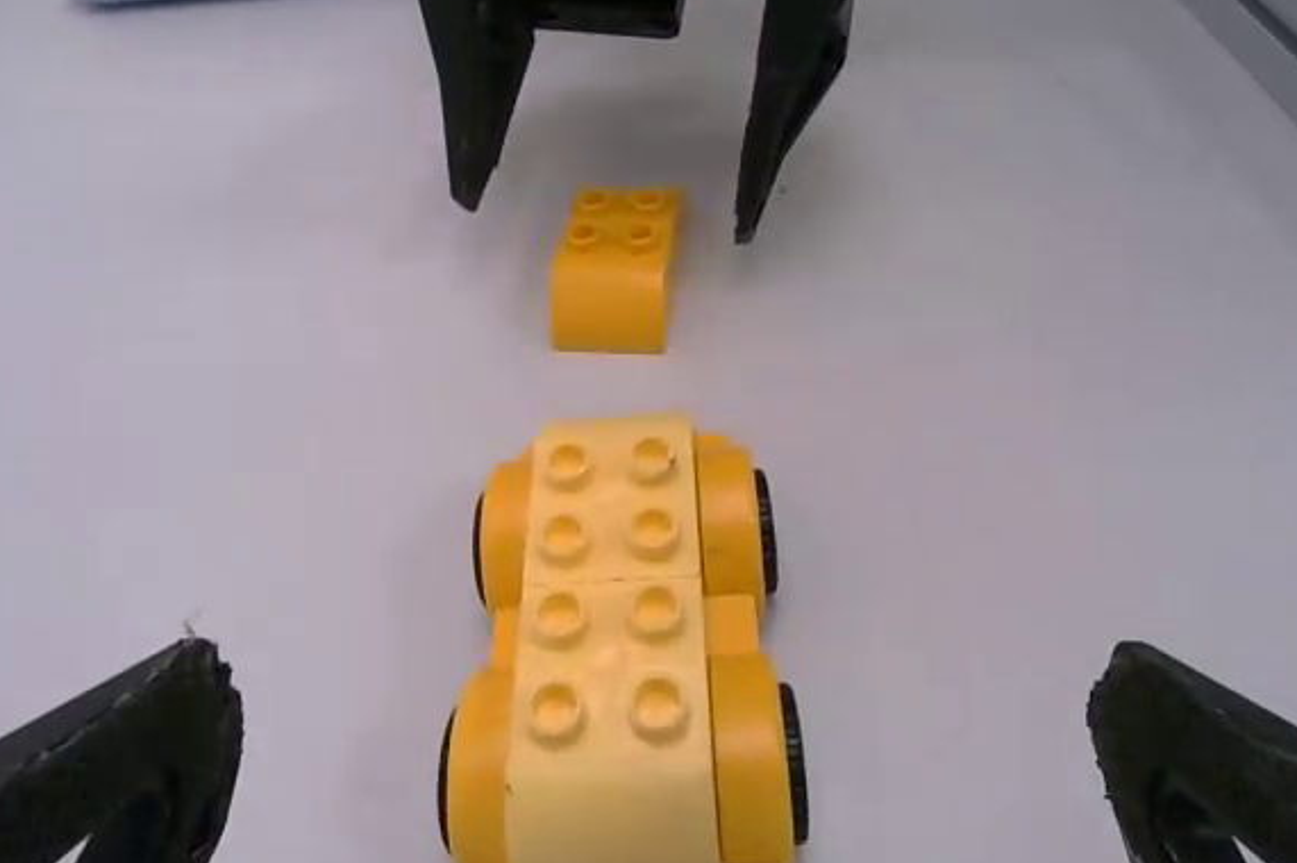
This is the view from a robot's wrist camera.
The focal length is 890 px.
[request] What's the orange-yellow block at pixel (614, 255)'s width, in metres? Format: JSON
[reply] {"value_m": 0.032}
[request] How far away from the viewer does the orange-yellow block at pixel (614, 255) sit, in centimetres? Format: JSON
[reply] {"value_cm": 24.5}
